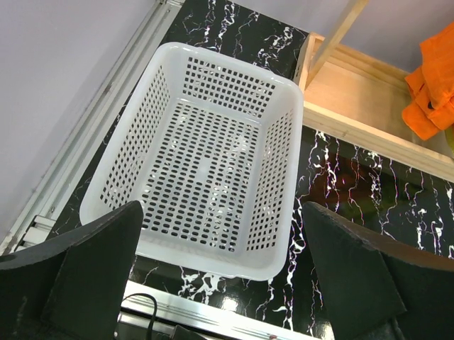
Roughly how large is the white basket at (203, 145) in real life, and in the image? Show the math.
Real size ≈ 26.6 cm
Edge pixels: (114, 132), (294, 192)
Apparent size = √((294 − 114)² + (192 − 132)²) = 190 px
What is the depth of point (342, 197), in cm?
54.4
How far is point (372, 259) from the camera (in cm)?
8.2
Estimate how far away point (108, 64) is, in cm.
57.4
